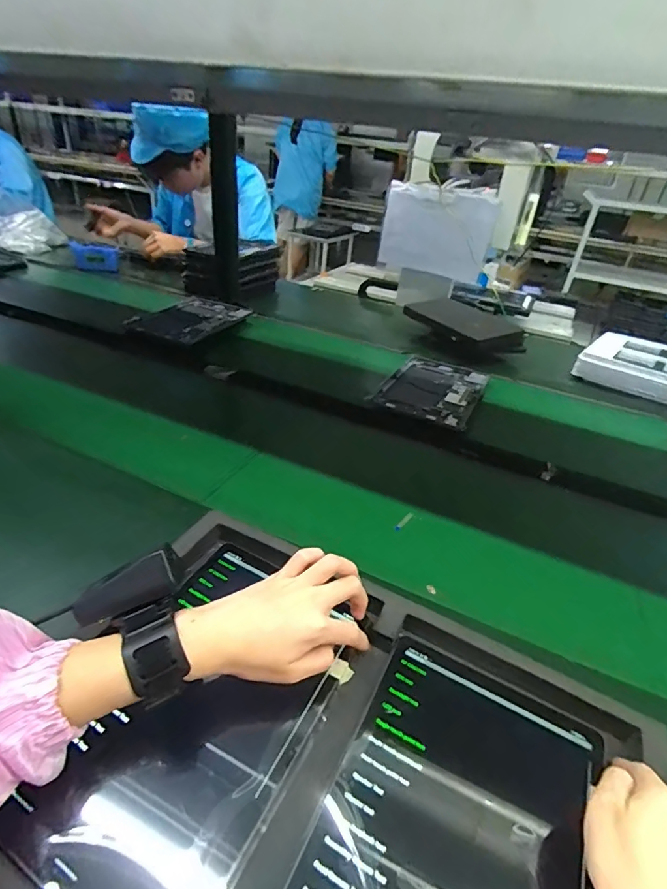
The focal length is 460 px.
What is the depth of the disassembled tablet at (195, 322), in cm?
103.8
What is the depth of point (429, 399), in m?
0.86
